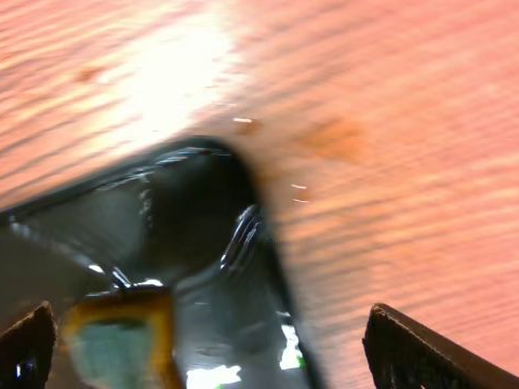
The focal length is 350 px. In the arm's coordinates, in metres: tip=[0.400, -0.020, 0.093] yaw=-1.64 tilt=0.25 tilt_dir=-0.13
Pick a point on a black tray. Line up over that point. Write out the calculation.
Black tray: pixel (158, 222)
Where the gripper would land: (206, 226)
Offset right in the picture ≈ -0.025 m
Offset up in the picture ≈ 0.002 m
Picture right, in the arm's axes = (cos(yaw), sin(yaw)) = (cos(-1.64), sin(-1.64)) = (-0.069, -0.998)
Picture up, in the arm's axes = (-sin(yaw), cos(yaw)) = (0.998, -0.069)
Move = offset right · picture right + offset up · picture up = -0.025 · (-0.069, -0.998) + 0.002 · (0.998, -0.069) = (0.004, 0.025) m
Target = tip + move = (0.400, -0.020) + (0.004, 0.025) = (0.404, 0.005) m
Length of the move = √(0.004² + 0.025²) = 0.025 m
Already lined up (within 0.02 m)? 0.025 ≥ 0.02, so no
